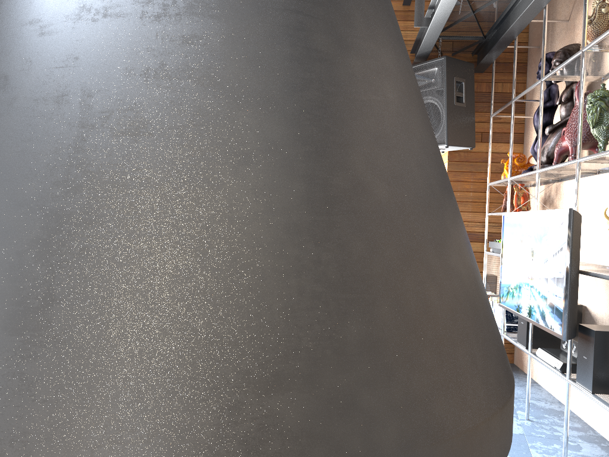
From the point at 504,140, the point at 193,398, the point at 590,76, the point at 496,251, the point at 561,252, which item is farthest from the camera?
the point at 504,140

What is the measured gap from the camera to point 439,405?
621 mm

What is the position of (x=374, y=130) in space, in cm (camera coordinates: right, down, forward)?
(9, -13, 71)

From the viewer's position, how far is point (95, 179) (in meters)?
0.57

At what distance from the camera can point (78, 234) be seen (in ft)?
1.81

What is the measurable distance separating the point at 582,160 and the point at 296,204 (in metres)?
2.53

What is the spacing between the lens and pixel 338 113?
2.23 feet

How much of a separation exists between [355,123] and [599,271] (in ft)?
8.30

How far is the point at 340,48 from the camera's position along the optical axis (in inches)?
28.4

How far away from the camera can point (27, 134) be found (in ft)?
1.98

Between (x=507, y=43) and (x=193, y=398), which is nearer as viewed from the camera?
(x=193, y=398)

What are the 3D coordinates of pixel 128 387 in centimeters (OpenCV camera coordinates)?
(-17, 15, 50)

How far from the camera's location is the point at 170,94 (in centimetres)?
61

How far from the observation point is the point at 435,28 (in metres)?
3.68

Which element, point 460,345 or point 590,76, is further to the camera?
point 590,76

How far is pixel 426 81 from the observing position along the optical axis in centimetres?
418

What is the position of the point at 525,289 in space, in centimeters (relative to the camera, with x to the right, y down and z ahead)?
(130, 36, 309)

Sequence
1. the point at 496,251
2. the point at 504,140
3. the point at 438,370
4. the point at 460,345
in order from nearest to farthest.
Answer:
the point at 438,370 → the point at 460,345 → the point at 496,251 → the point at 504,140

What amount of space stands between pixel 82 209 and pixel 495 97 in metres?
4.69

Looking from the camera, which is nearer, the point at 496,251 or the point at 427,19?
the point at 427,19

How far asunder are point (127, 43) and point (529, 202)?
3962 millimetres

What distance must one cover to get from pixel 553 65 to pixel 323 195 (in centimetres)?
339

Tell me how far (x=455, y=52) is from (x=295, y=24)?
4379 mm
